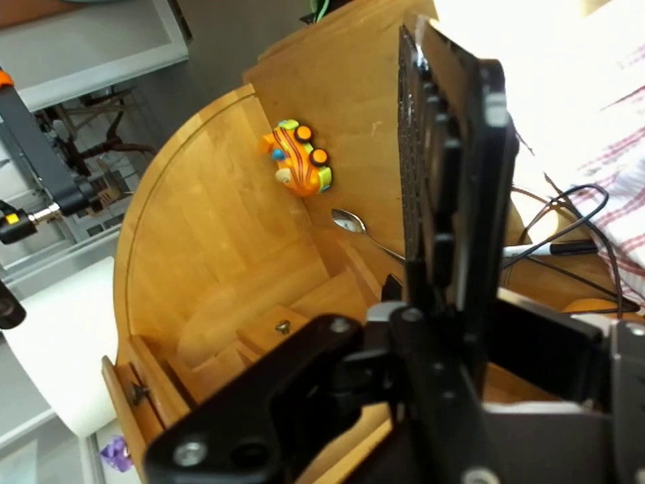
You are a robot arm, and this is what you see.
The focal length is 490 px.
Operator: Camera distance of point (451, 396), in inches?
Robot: ~3.5 in
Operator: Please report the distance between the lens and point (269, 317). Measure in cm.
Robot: ~74.0 cm
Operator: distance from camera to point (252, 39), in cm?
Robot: ~235.0 cm
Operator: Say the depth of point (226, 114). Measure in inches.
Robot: ~33.1 in
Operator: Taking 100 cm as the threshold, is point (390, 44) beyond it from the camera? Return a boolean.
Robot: False
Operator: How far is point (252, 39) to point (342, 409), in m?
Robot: ~2.462 m
